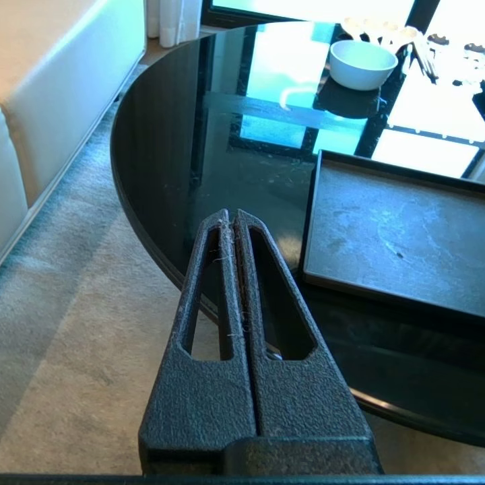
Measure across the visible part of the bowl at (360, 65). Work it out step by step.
Physical size ~ 11.1 cm
Edges: (329, 60), (392, 71)
Size in pixels = sqrt((392 - 329)**2 + (71 - 60)**2) = 64 px
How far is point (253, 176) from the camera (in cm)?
61.0
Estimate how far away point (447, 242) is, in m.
0.54
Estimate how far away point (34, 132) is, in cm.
87.8
